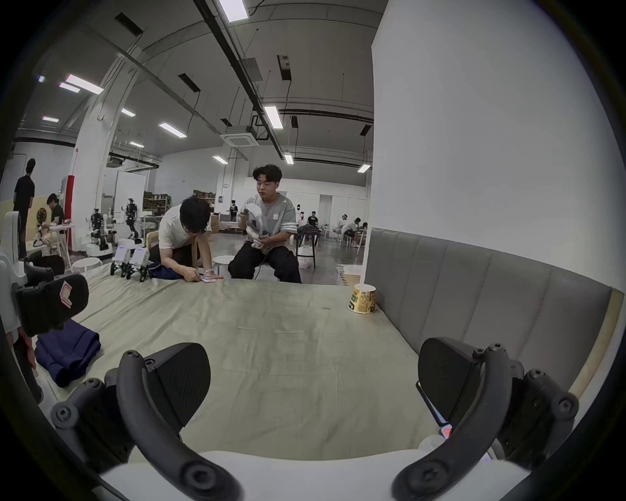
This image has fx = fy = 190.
How far does the surface at 314,323 lie from the point of view of this shot?
A) 31 centimeters B) 68 centimeters C) 325 centimeters D) 148 centimeters
B
Along the viewing direction, how far away is the surface at 364,321?
A) 43 centimeters B) 71 centimeters
B
Can you tell if the surface at 451,284 is closer to the camera than the surface at 265,225?
A) Yes B) No
A
Compute the depth of the surface at 247,174 in camera coordinates.
A) 1576 centimeters B) 155 centimeters C) 336 centimeters D) 727 centimeters
D
